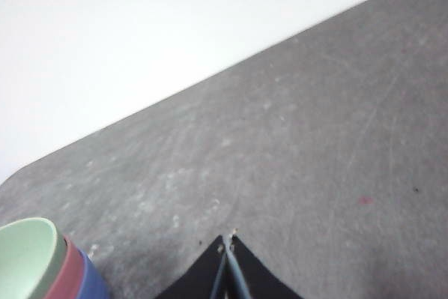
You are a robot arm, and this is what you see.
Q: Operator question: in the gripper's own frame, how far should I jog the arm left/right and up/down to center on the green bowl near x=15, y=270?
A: 194 mm left; 118 mm down
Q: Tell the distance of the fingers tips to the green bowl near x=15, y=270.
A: 275 mm
